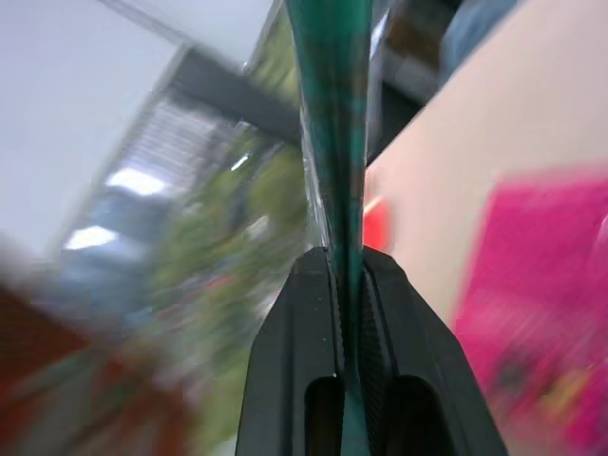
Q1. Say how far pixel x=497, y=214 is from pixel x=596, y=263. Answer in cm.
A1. 10.9

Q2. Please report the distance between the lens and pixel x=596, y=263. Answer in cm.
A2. 26.2

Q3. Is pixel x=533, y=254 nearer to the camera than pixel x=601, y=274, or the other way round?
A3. pixel x=601, y=274

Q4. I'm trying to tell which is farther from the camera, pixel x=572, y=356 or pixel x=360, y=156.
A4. pixel x=572, y=356

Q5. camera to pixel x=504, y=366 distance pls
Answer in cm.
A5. 29.0

